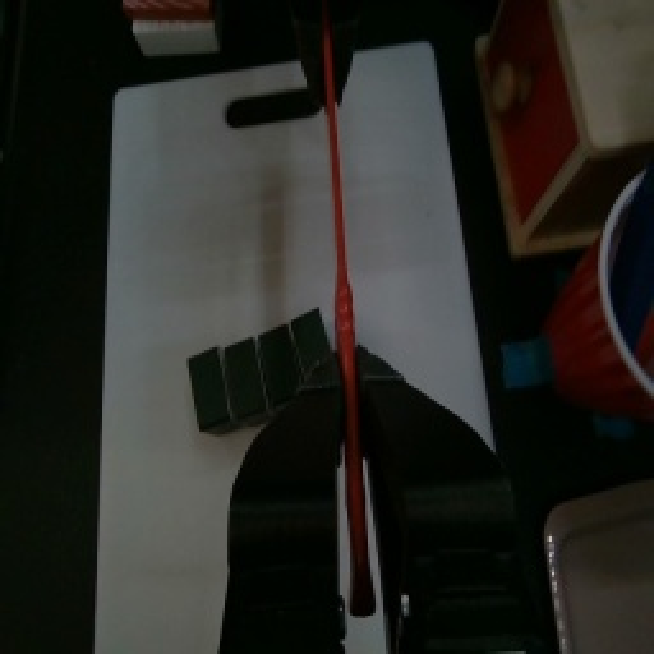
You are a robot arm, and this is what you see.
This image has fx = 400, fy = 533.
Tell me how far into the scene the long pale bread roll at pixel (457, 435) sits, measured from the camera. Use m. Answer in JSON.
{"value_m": null}
Please tell me the depth of pixel (392, 312) as seen from the camera. Use m. Answer in JSON.
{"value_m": 0.299}
Locate the sushi roll with one point. Answer in JSON.
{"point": [266, 371]}
